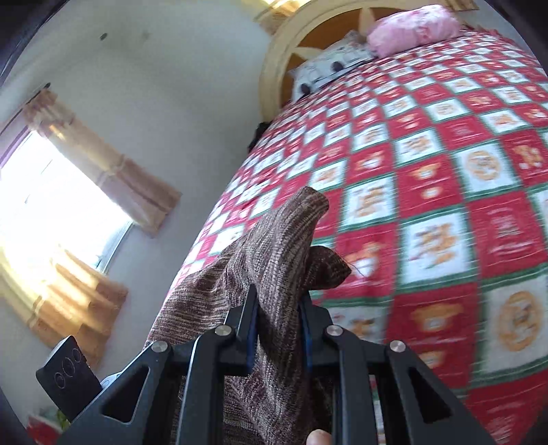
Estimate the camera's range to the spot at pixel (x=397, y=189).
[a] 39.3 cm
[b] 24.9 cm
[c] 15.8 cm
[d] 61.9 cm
b
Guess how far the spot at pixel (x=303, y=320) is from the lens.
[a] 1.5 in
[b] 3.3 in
b
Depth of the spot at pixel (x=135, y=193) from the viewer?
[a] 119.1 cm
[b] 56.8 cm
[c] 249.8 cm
a
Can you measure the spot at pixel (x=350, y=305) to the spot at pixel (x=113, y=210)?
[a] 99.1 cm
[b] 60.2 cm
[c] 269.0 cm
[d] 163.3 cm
d
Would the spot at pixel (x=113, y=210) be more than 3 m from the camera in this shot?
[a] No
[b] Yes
a
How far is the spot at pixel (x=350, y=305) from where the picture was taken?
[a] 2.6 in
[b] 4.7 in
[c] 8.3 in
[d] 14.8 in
c
